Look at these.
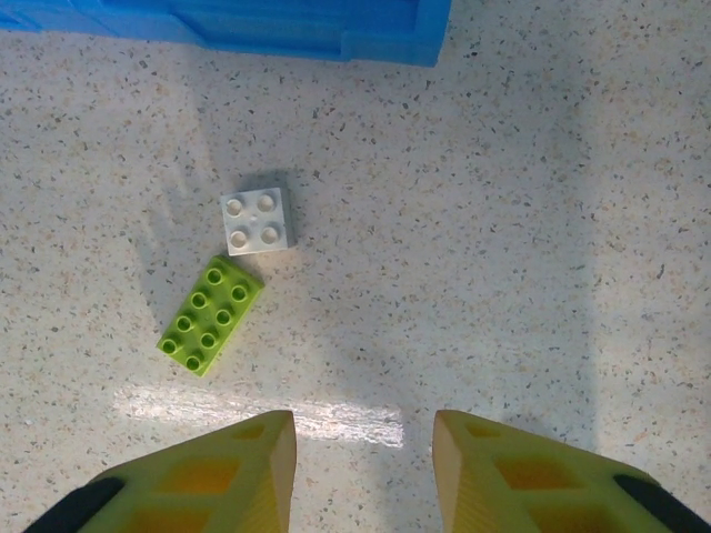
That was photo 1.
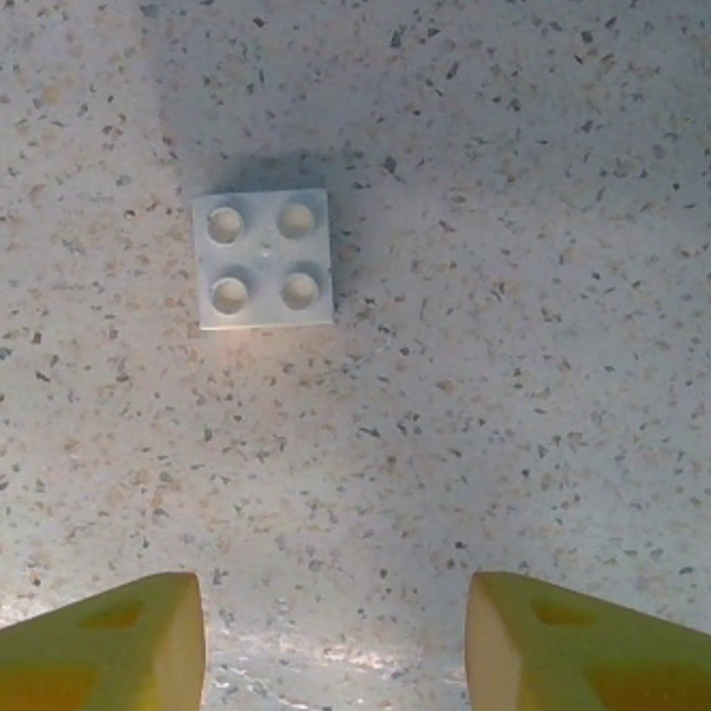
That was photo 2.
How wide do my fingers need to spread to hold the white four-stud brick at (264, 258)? roughly 3.1 centimeters
